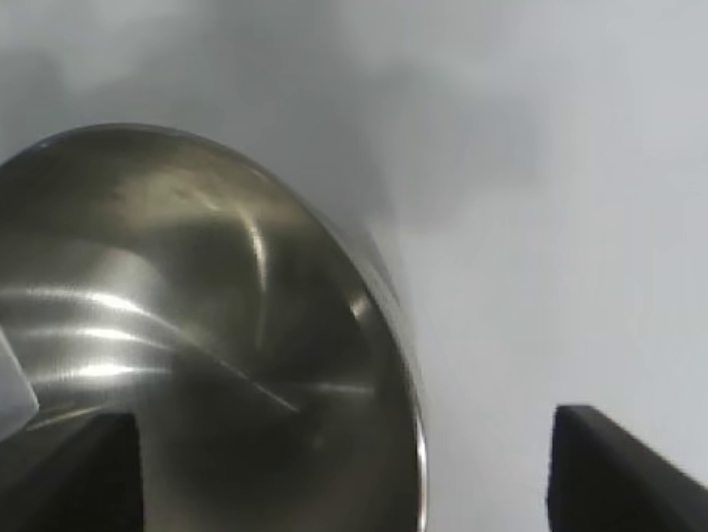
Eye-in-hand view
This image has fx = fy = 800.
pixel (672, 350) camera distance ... 29 cm
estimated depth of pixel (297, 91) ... 33 cm
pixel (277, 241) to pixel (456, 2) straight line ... 12 cm
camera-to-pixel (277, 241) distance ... 33 cm
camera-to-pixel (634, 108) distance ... 29 cm
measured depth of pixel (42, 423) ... 31 cm
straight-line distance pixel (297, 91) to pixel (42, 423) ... 17 cm
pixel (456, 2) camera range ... 31 cm
